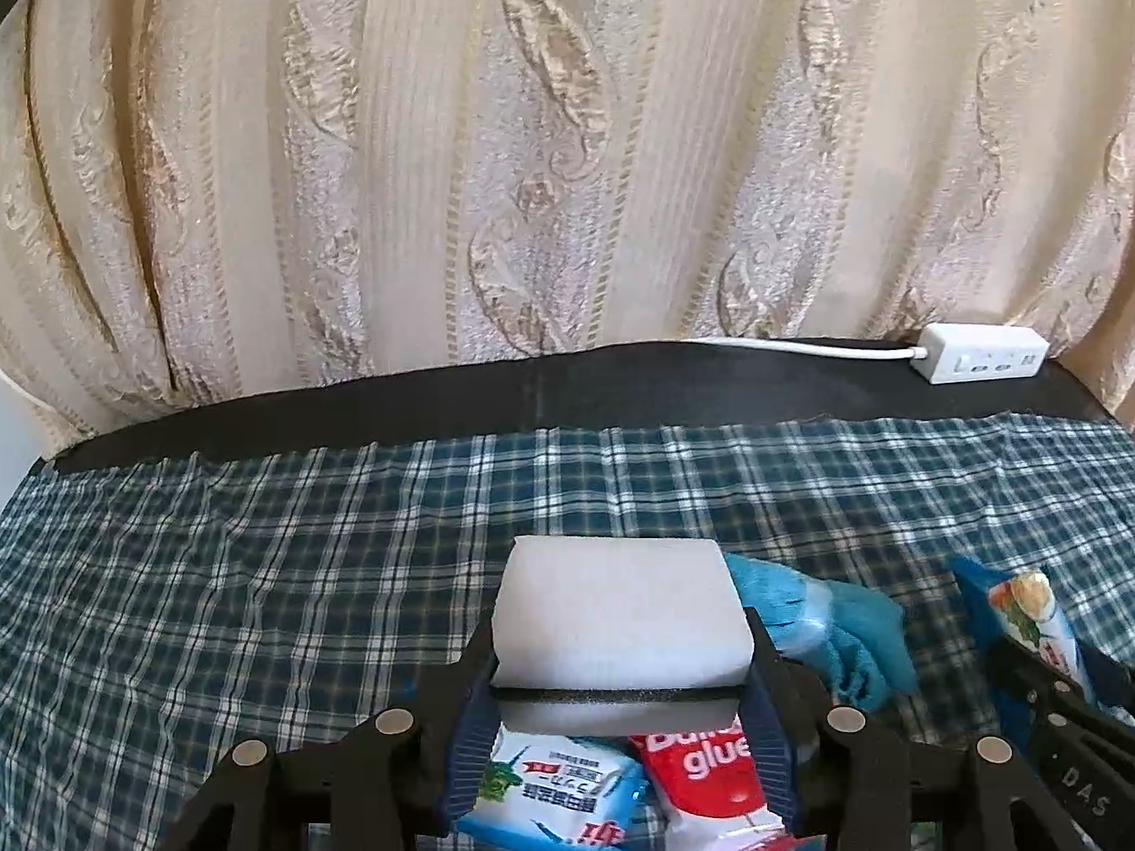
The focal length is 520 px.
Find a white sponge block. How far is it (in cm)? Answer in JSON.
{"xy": [617, 618], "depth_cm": 10.2}
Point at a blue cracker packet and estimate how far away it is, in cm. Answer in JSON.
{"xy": [550, 808], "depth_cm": 14.2}
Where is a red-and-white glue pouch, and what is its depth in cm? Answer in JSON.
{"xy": [718, 804], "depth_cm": 14.4}
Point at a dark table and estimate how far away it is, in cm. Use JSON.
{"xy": [621, 390], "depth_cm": 34.3}
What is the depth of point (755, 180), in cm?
28.2
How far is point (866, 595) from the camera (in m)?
0.187
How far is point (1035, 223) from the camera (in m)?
0.312
